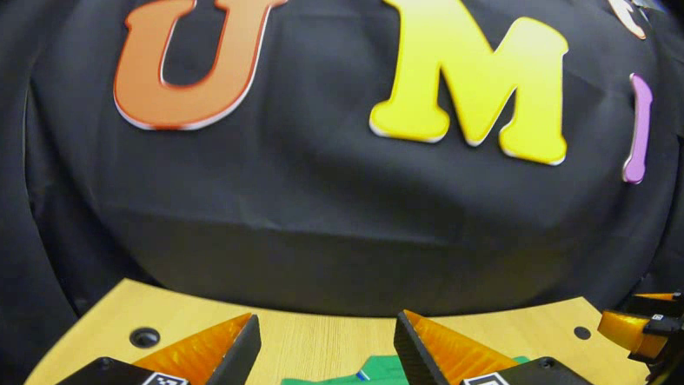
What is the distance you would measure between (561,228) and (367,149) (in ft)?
1.26

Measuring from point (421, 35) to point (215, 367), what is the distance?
1.476ft

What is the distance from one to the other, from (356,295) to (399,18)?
494 mm

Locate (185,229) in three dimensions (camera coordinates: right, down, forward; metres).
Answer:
(-0.247, 0.064, 0.386)

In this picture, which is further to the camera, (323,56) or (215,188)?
(215,188)

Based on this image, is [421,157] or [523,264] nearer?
[421,157]

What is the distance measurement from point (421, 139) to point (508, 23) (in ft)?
0.99

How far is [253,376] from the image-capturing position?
27.7cm

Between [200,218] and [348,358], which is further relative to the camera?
[200,218]

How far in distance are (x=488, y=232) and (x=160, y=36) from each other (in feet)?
2.13

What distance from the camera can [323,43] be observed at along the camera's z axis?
0.34 meters

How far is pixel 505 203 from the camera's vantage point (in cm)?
38.9

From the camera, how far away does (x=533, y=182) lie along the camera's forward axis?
0.37 meters

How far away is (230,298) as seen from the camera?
1.390 feet

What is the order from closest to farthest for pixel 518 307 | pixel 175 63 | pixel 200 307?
pixel 175 63, pixel 200 307, pixel 518 307

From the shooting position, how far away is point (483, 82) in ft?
1.13

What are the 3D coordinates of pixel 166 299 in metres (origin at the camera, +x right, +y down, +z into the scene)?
(-0.316, 0.214, 0.392)

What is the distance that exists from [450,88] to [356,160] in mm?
181

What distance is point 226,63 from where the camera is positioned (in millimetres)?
334

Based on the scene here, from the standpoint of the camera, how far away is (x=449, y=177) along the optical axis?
0.38 meters

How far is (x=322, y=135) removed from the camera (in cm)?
36.3

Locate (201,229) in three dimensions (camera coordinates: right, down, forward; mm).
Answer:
(-217, 62, 386)

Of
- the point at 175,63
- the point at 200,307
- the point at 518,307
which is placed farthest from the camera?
the point at 518,307
